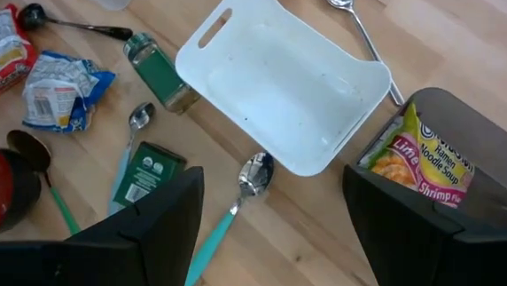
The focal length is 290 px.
How far does the white tray seen at x=281, y=81 sit from the gripper fingertips? 10.8 inches
How far does the ramen noodle packet seen at x=423, y=164 sit from the gripper fingertips? 8.4 inches
